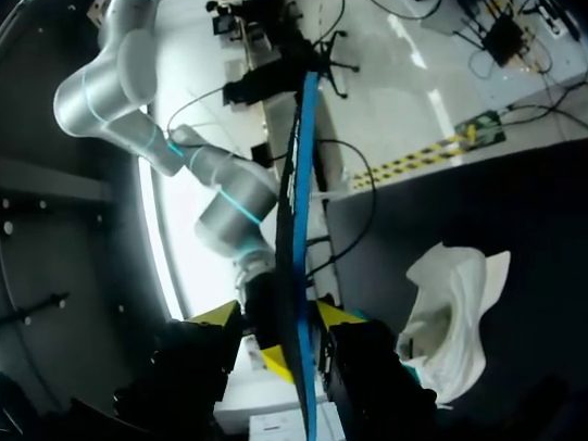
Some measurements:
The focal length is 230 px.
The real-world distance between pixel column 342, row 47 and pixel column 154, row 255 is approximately 3.15 metres.
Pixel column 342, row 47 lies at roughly 1.62 metres from the camera.
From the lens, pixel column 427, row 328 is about 0.22 metres away.
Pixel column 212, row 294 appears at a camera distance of 3.08 metres.
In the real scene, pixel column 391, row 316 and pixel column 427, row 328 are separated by 0.30 metres, point to point.
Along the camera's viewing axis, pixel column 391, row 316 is 0.49 metres out.
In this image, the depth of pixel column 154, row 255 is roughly 2.52 metres.
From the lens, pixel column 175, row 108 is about 2.95 metres away.
